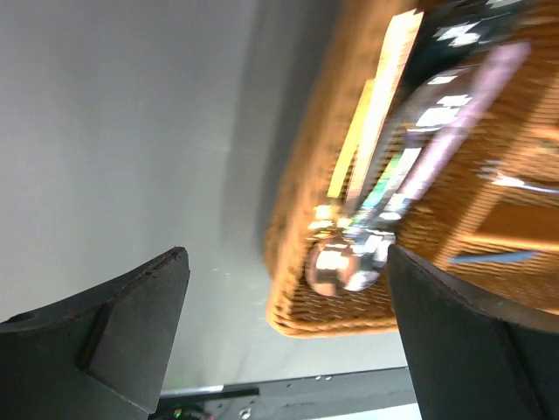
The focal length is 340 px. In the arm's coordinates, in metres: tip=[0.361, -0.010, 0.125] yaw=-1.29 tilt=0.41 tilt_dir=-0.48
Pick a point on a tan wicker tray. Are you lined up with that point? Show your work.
Tan wicker tray: at (517, 133)
Spot straight below the gripper: (244, 159)
Offset right in the image ≈ 0.159 m
Offset up in the image ≈ 0.023 m
Image right, in the arm's axes = (cos(yaw), sin(yaw)) = (cos(-1.29), sin(-1.29)) = (0.277, -0.961)
Image up, in the arm's axes = (-sin(yaw), cos(yaw)) = (0.961, 0.277)
Move = offset right × image right + offset up × image up = 0.159 × (0.277, -0.961) + 0.023 × (0.961, 0.277) = (0.066, -0.146) m
New position = tip + move = (0.361, -0.010) + (0.066, -0.146) = (0.427, -0.156) m
Distance to move = √(0.066² + (-0.146)²) = 0.160 m
Lined up (within 0.02 m)? 0.160 ≥ 0.02, so no
